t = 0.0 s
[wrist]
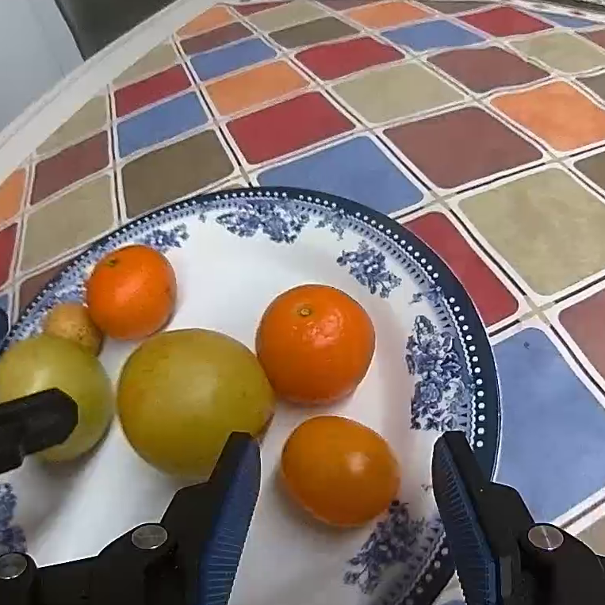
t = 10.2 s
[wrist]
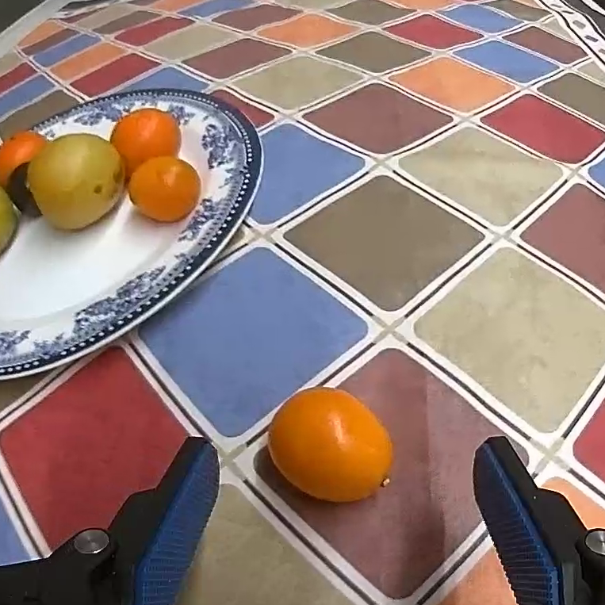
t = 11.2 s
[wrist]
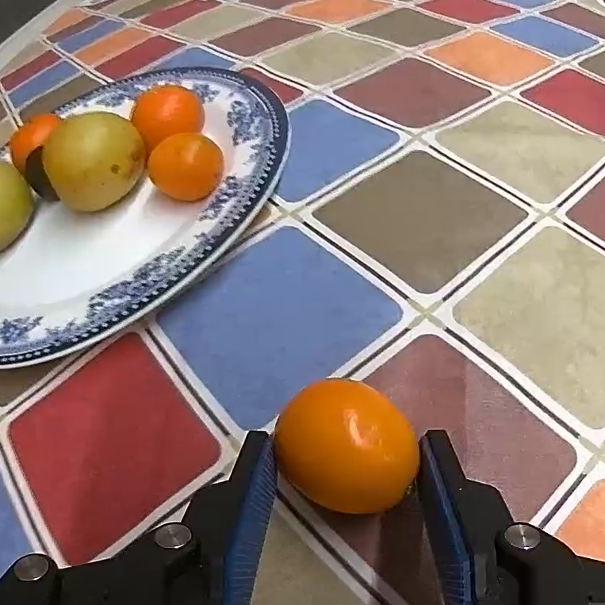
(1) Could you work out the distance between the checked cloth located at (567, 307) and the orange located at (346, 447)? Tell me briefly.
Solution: Just about 0.103 m.
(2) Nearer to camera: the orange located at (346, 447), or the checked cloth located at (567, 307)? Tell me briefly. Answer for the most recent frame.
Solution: Looks like the orange.
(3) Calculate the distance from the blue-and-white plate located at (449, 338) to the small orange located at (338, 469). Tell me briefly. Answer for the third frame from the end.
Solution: Around 0.063 m.
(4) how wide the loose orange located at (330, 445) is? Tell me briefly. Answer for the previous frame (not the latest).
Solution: About 0.037 m, judging by the image.
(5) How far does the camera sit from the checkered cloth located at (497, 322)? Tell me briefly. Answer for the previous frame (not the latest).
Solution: About 0.185 m.
